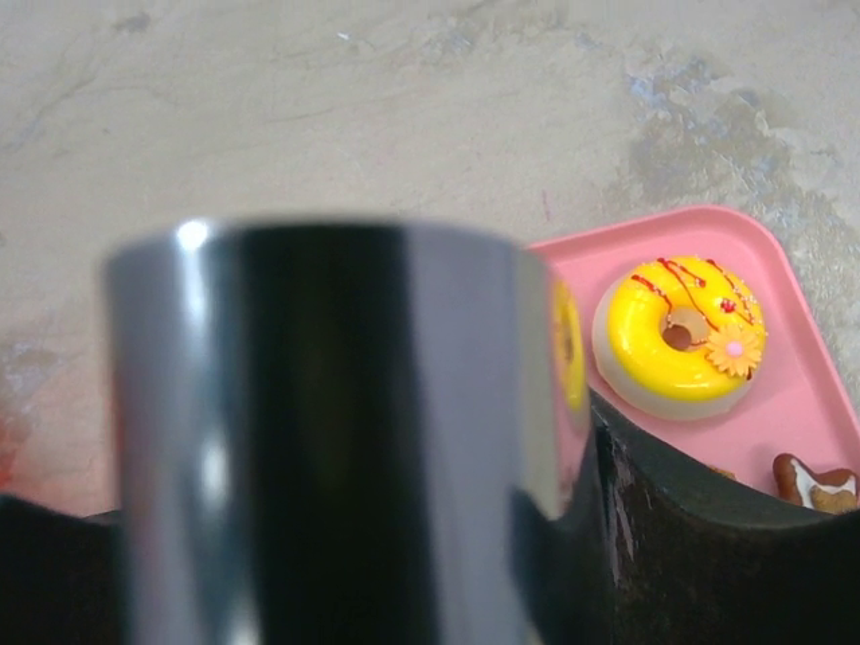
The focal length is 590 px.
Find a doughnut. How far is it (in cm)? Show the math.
Position in the image: (677, 319)
Edge pixels: (591, 338), (766, 338)
Apparent size = 766 − 591 = 175 px
True size ≈ 6.7 cm
Distance = focal length × true size / apparent size = 590 × 6.7 / 175 = 22.6 cm
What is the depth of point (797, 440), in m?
0.239
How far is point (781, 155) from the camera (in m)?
0.285
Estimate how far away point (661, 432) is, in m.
0.243
